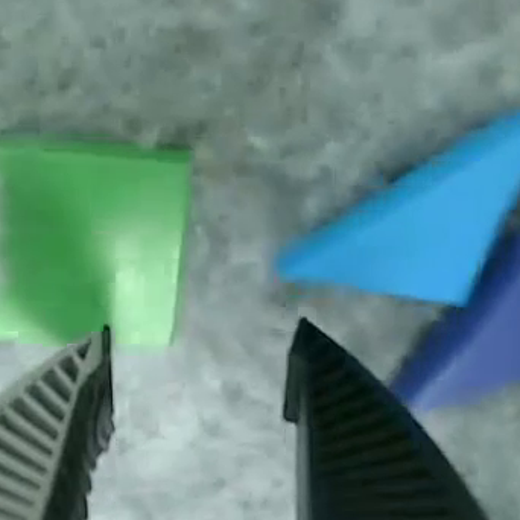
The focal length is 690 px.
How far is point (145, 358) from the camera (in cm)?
12.6
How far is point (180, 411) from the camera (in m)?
0.132
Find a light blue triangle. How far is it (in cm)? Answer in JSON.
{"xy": [415, 230], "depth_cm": 10.9}
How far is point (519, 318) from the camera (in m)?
0.115
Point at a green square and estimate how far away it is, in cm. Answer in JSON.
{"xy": [84, 242], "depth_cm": 11.2}
